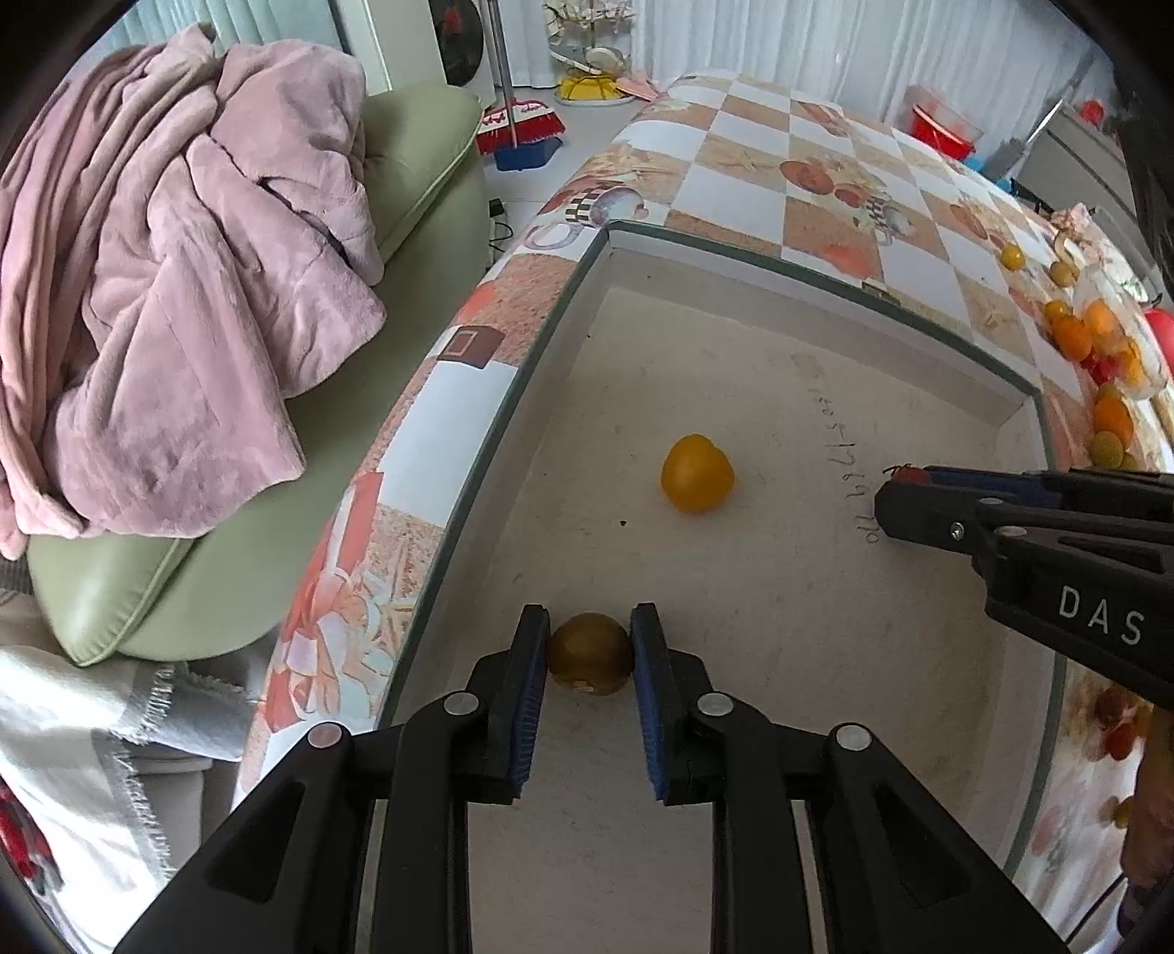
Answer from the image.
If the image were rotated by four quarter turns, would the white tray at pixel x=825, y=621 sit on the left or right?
Right.

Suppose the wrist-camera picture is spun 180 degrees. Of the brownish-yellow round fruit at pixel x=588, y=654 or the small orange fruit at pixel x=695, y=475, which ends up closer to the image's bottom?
The small orange fruit.

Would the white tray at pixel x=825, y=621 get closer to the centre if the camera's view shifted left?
No.

